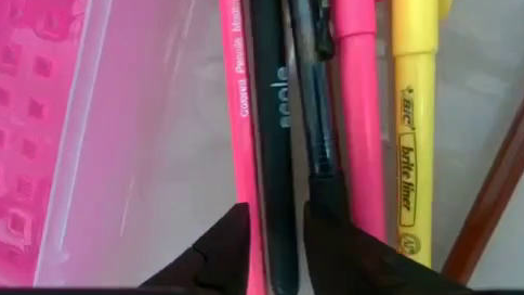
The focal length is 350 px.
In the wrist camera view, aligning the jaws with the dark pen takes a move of 0.002 m left and 0.029 m up.
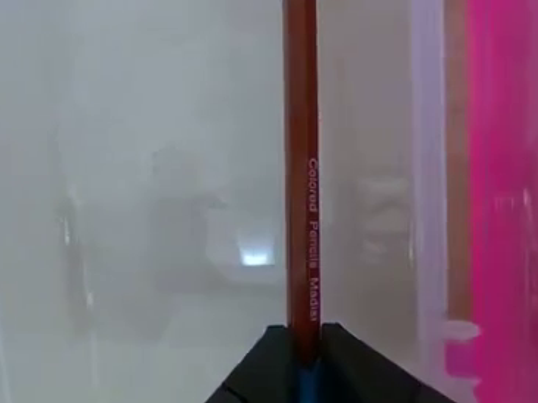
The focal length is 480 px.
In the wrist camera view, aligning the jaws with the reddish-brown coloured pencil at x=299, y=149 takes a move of 0.002 m left and 0.044 m up.
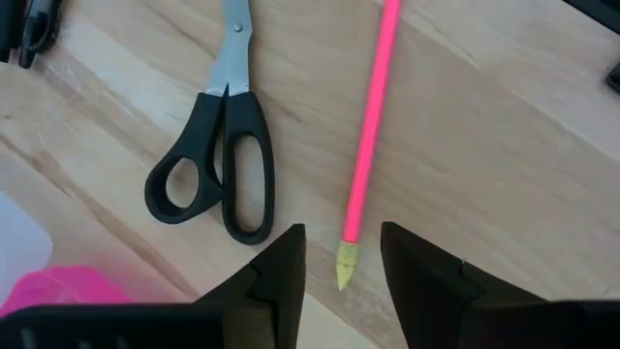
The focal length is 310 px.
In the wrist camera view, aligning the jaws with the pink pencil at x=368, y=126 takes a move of 0.016 m right and 0.027 m up.
